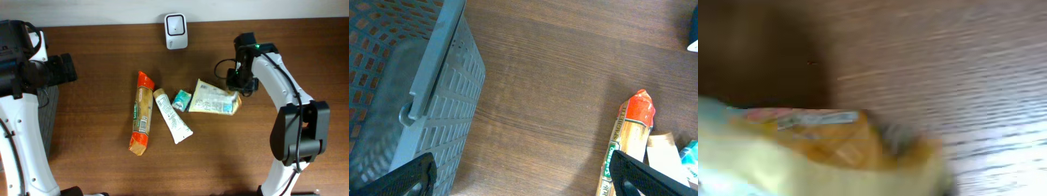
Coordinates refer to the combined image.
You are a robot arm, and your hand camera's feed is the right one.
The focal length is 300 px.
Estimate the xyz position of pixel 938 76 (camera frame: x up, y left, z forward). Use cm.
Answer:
(1.1, -3.4, 15.9)

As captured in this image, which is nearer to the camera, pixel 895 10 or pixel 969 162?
pixel 895 10

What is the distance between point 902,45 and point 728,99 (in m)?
0.099

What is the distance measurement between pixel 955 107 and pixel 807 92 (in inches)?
3.14

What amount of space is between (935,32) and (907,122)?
0.050m

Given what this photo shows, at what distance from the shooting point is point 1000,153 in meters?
0.173

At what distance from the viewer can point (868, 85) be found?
161 millimetres

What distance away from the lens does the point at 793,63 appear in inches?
6.21

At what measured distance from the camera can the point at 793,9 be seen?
0.149m

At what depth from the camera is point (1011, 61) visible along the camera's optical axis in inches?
6.13

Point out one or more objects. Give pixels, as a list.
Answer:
- packet [755, 177]

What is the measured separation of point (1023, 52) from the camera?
154 millimetres

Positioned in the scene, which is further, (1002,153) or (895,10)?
(1002,153)

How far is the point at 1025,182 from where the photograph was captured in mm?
179

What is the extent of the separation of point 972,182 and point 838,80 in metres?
0.099

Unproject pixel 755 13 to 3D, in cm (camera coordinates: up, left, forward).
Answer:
(4.2, 5.8, 15.0)

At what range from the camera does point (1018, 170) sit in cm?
17.6
